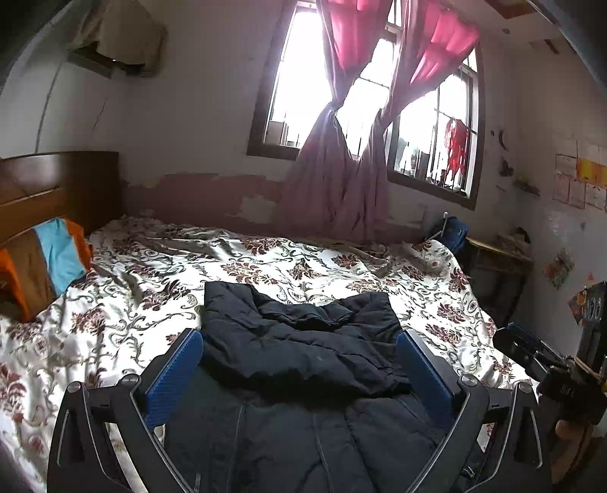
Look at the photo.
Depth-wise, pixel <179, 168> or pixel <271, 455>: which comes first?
Pixel <271, 455>.
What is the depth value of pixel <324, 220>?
130.6 cm.
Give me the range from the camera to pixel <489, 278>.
163.6 cm.
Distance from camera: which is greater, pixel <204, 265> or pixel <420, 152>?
Pixel <420, 152>.
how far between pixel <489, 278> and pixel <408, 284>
139.0 cm.
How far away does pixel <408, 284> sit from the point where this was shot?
101.5 cm.
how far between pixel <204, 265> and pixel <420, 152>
150.5 cm.
